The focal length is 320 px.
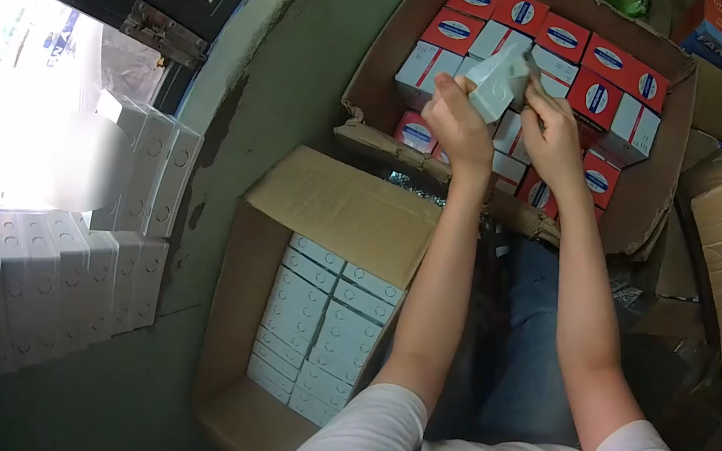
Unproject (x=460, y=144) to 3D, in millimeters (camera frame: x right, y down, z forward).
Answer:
(95, -79, 292)

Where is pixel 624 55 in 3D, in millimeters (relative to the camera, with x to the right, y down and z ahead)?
(613, -422, 487)

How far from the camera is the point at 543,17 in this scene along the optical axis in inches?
21.91

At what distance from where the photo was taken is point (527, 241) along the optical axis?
0.53m

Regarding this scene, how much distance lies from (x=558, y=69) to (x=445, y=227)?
0.54 metres

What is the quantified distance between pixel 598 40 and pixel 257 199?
0.82 meters

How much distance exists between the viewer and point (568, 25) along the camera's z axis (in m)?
0.54

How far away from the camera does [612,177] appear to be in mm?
644

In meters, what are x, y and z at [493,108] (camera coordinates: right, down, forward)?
(0.136, -0.126, 0.300)

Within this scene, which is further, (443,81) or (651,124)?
(651,124)

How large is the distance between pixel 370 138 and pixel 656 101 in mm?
682

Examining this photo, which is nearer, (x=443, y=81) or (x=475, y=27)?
(x=443, y=81)

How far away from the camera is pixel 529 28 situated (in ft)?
1.88

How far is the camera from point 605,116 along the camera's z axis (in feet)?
1.70

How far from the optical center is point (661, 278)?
17.74 inches

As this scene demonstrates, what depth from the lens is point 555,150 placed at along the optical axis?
0.28 metres

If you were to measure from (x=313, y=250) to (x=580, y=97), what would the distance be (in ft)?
2.20

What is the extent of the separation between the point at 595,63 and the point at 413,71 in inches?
17.30

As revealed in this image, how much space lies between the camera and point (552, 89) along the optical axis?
1.842 feet

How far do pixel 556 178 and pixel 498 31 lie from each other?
0.51 m

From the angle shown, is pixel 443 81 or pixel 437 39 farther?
pixel 437 39
